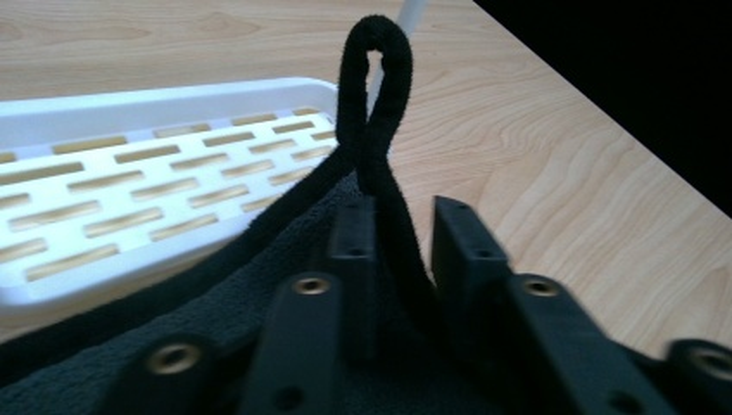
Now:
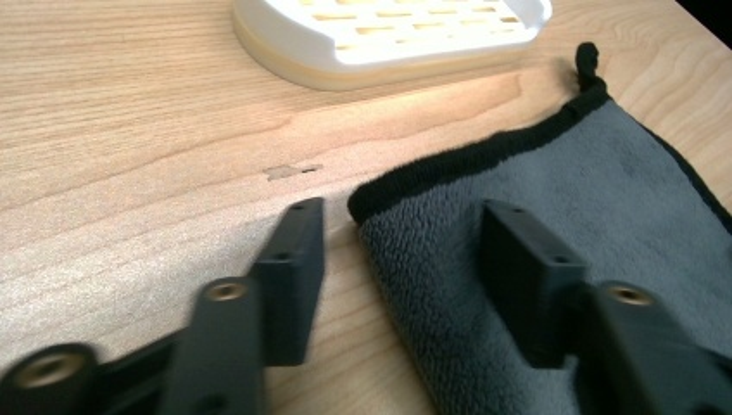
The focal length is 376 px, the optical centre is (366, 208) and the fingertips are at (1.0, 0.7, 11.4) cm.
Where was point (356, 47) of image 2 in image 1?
[48, 275]
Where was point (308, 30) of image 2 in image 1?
out of view
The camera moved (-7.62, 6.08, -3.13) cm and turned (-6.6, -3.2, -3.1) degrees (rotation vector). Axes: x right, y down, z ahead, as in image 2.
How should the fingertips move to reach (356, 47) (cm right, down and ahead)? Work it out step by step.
Match in image 1: (48, 275)
Lens distortion: small
Corrected for the turn = (48, 275) rotated by (6.6, 3.2, 3.1) degrees = (84, 213)
Parallax in x = 84 - 356 = -272 px
Pixels from centre = 84 - 366 = -282 px
Depth = (focal length × move right - pixels from centre × move ahead) / parallax = (376 × (-7.62) - (-282) × (-3.13)) / (-272) = (-2865.12 - 882.66) / (-272) = -3747.78 / (-272) = 13.8 cm
Right of the camera = (x - centre x) × depth / focal length = (356 - 366) × 13.8 / 376 = -0.4 cm
Down from the camera = (y - centre y) × depth / focal length = (47 - 208) × 13.8 / 376 = -5.9 cm
Offset = (right, down, depth) - fingertips = (-0.4, -5.9, 13.8) - (1.0, 0.7, 11.4) = (-1.4, -6.6, 2.4) cm
Would the fingertips close on that exact spot? no
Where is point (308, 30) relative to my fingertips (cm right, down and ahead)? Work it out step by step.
Match in image 1: out of view, so can't triangulate
Depth ≈ 12.4 cm
Right of the camera = (x - centre x) × depth / focal length = (308 - 366) × 12.4 / 376 = -1.9 cm
Down from the camera = (y - centre y) × depth / focal length = (30 - 208) × 12.4 / 376 = -5.9 cm
Offset = (right, down, depth) - fingertips = (-1.9, -5.9, 12.4) - (1.0, 0.7, 11.4) = (-2.9, -6.6, 1.0) cm
Would the fingertips close on that exact spot? no
